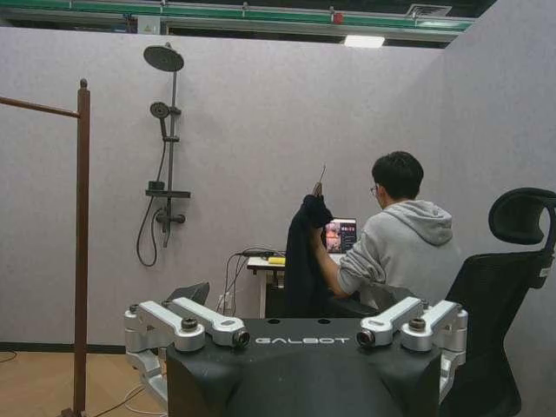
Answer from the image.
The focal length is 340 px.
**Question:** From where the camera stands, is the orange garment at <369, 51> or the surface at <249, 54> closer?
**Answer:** Not visible

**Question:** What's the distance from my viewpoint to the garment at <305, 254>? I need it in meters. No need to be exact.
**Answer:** 1.2

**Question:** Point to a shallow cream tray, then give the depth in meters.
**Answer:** Not found

